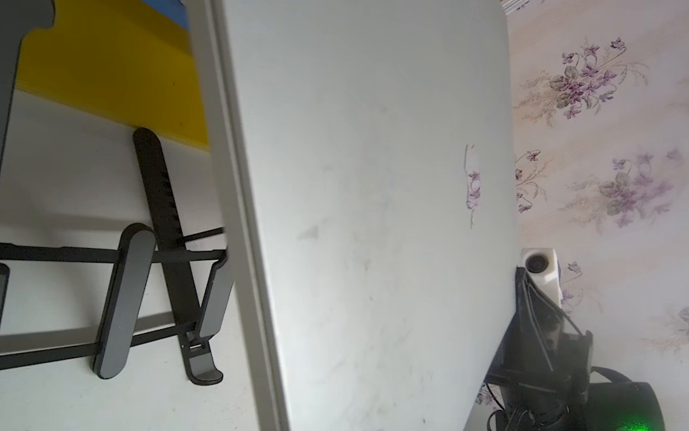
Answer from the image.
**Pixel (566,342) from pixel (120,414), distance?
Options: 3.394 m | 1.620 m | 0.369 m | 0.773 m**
0.369 m

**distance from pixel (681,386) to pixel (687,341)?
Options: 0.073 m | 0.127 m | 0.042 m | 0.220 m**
0.073 m

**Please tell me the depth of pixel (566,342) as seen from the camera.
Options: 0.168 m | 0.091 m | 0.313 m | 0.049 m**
0.313 m

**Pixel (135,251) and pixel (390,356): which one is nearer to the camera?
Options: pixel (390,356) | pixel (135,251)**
pixel (390,356)

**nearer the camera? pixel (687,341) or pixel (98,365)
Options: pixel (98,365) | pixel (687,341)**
pixel (98,365)

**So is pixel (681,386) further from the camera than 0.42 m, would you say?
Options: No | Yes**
Yes

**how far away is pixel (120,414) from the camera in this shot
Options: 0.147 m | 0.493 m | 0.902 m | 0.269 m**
0.269 m

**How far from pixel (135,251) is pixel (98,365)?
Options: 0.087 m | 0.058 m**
0.087 m

